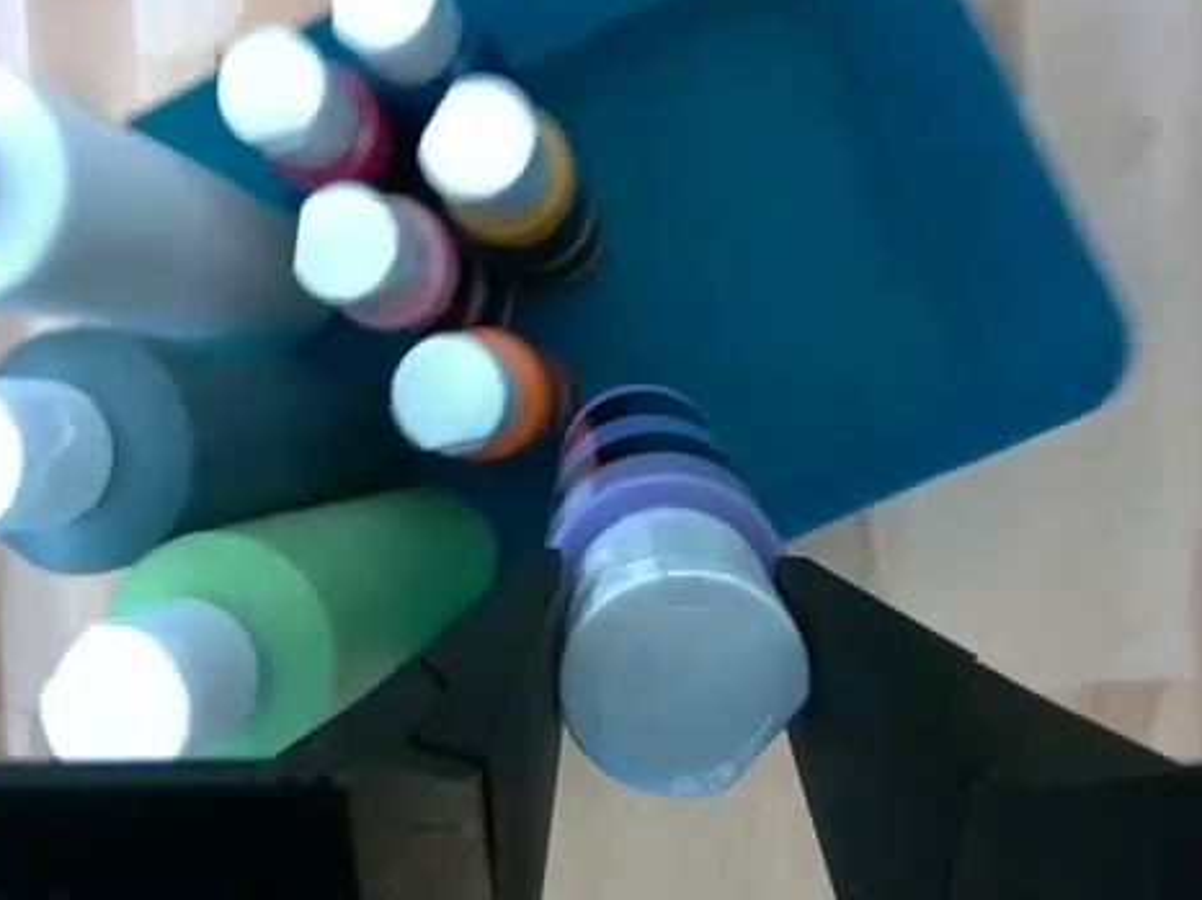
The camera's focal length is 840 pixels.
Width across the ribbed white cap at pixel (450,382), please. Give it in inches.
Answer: 1.1 inches.
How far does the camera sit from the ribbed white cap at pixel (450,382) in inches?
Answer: 7.4 inches.
